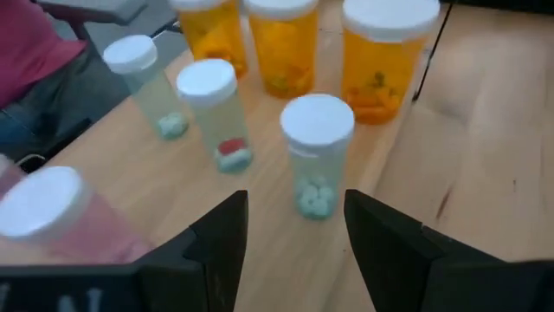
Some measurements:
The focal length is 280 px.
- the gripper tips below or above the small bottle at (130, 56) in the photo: below
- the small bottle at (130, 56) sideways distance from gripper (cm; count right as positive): -8.7
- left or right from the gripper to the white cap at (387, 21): right
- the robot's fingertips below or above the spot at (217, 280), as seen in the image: above
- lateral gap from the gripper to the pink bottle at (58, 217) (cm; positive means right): -8.1
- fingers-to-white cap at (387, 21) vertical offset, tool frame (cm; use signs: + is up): 6.8
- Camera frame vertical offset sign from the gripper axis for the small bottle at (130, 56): up
